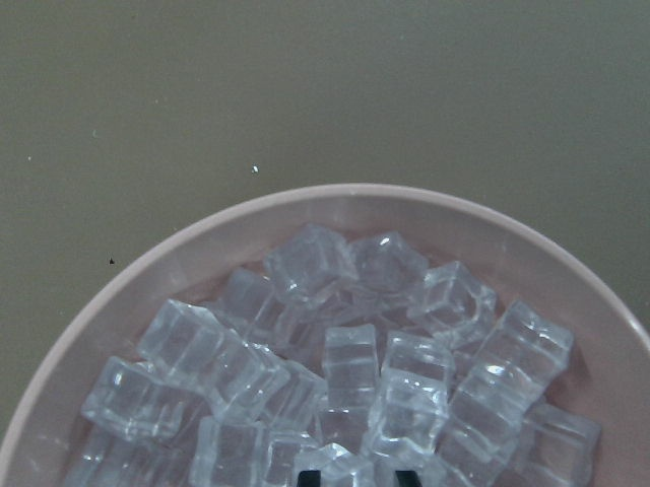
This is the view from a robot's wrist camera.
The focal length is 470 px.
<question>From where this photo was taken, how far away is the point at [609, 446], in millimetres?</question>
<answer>It's about 162 mm away.</answer>
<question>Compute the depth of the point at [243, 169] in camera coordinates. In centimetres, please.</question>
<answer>Looks like 23.4 cm.</answer>
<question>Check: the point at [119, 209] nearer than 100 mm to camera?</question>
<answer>no</answer>
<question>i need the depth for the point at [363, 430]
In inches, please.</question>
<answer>Around 6.8 in.</answer>
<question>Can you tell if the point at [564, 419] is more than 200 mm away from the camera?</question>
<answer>no</answer>
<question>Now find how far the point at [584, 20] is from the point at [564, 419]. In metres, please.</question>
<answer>Looks like 0.211 m.</answer>
